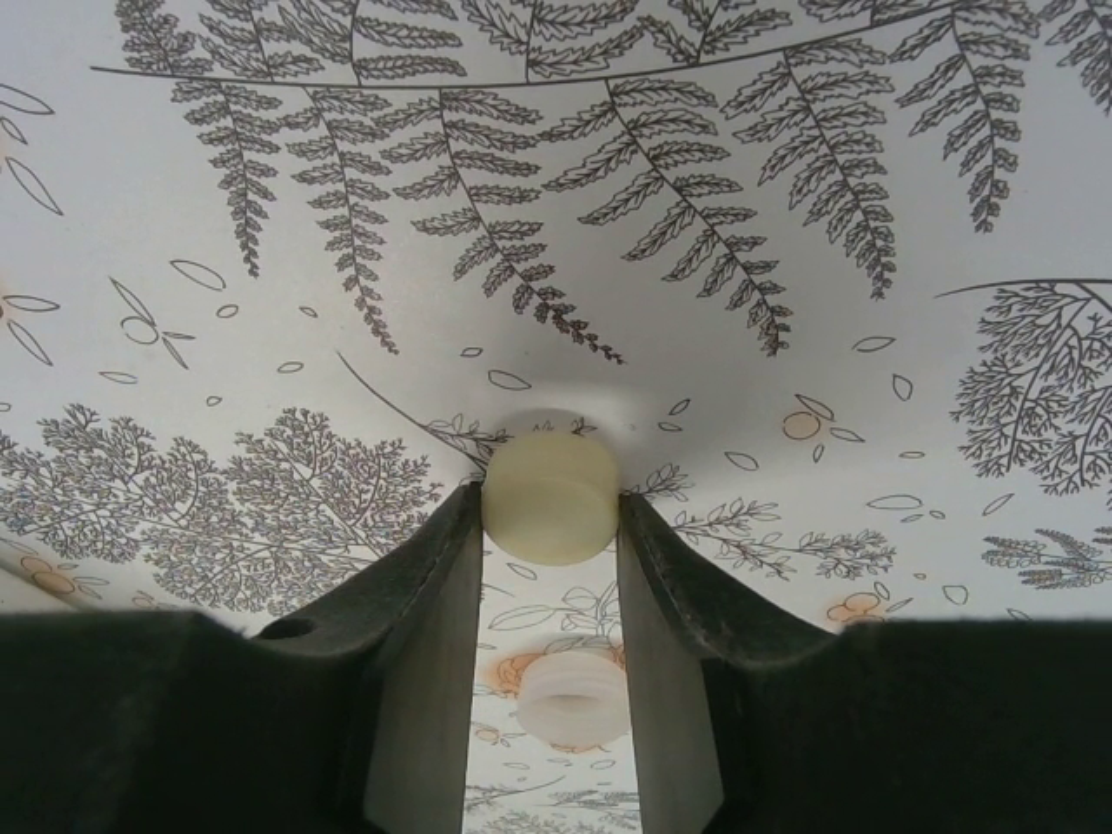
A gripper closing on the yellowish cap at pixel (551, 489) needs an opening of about 1 inch.
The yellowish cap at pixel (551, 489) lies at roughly 5 inches from the camera.
